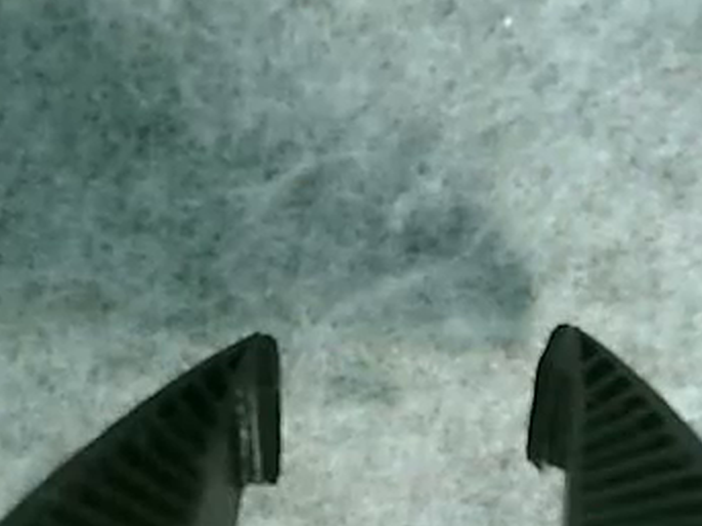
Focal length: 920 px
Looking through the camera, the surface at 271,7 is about 12cm away.
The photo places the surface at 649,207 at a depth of 12cm.
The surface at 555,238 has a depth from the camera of 12cm.
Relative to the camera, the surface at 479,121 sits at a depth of 12cm.
